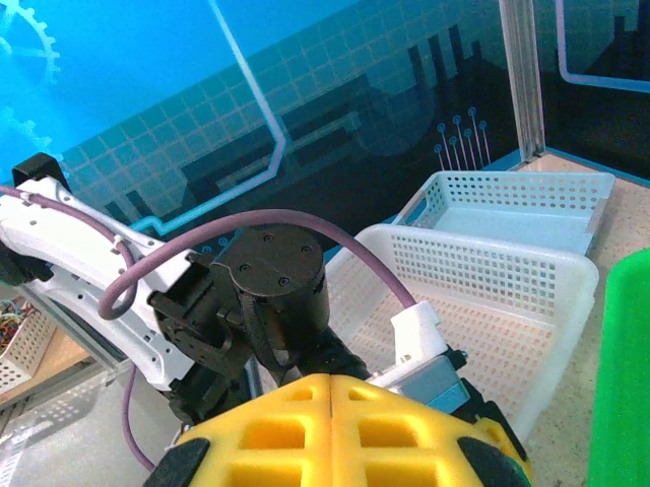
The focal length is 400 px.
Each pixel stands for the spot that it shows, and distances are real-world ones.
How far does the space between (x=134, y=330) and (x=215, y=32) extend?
47.1 centimetres

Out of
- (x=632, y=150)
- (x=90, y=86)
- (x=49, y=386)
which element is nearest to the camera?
(x=90, y=86)

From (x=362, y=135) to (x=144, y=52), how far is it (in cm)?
39.6

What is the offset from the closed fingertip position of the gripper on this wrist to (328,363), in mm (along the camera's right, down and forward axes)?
(0, 45, 179)

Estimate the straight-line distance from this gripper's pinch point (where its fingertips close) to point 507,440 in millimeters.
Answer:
208

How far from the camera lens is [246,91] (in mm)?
680

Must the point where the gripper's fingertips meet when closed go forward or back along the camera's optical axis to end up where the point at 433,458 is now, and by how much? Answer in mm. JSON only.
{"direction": "back", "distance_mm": 34}

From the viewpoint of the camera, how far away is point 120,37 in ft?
1.95

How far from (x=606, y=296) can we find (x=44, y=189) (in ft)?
1.87

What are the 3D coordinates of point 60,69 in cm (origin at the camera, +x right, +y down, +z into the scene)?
(-40.0, -26.8, 59.1)

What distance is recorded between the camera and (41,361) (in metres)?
0.87

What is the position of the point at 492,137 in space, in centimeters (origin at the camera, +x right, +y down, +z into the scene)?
(35.8, -23.8, 85.5)

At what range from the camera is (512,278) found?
1.725 feet

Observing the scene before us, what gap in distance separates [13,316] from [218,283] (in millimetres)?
938

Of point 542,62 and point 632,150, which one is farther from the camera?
point 542,62

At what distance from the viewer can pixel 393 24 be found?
69.5 cm

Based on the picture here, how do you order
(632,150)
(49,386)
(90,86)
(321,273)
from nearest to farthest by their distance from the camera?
1. (321,273)
2. (90,86)
3. (632,150)
4. (49,386)

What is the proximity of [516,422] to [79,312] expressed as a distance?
46.1 centimetres

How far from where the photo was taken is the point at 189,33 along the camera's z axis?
0.62 meters

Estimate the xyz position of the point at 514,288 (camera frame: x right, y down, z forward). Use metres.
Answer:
(0.252, 0.055, 0.530)

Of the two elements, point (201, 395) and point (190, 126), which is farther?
point (190, 126)

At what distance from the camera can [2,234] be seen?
34.7cm

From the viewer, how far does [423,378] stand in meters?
0.18

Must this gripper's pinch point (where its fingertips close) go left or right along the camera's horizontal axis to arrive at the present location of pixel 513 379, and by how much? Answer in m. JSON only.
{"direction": "right", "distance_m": 0.223}

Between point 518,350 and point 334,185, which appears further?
point 334,185

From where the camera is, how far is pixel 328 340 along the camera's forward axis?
28.4 centimetres

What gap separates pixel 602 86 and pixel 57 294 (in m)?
0.85
